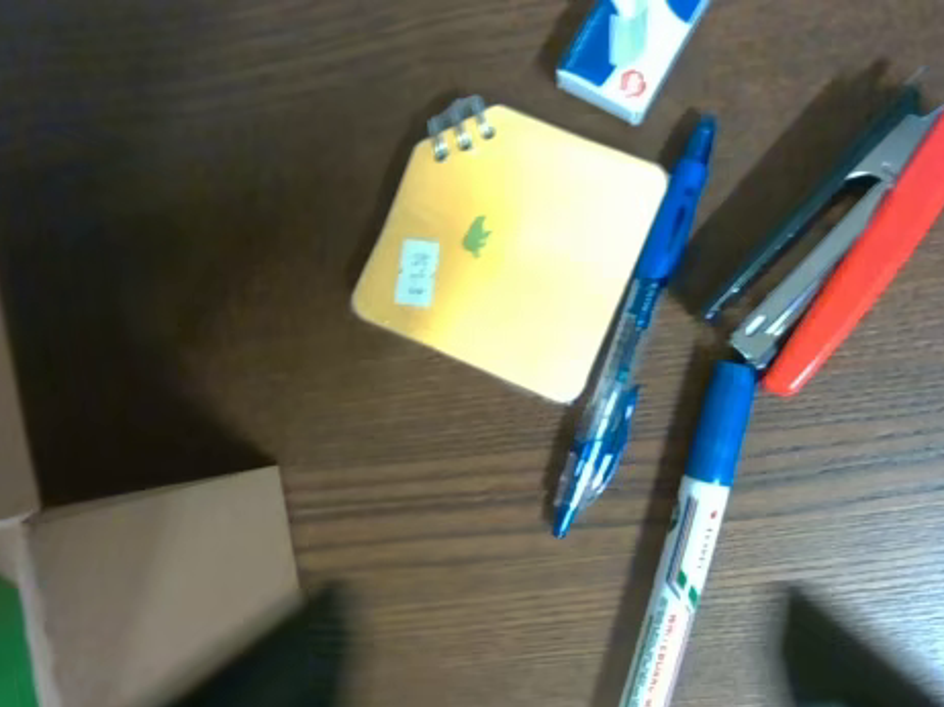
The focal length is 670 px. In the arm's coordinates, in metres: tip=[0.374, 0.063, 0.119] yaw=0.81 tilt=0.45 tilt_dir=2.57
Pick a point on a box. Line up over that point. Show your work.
Box: at (150, 573)
Going straight down, the gripper lands at: (598, 480)
Gap right in the image ≈ -0.150 m
Gap up in the image ≈ -0.034 m
Image right, in the arm's axes = (cos(yaw), sin(yaw)) = (cos(0.81), sin(0.81)) = (0.689, 0.724)
Image up, in the arm's axes = (-sin(yaw), cos(yaw)) = (-0.724, 0.689)
Move = gap right · image right + gap up · image up = -0.150 · (0.689, 0.724) + (-0.034) · (-0.724, 0.689) = (-0.079, -0.132) m
Target = tip + move = (0.374, 0.063) + (-0.079, -0.132) = (0.295, -0.069) m
Distance to move = √((-0.079)² + (-0.132)²) = 0.154 m
Lined up before the move (within 0.02 m)? 0.154 ≥ 0.02, so no
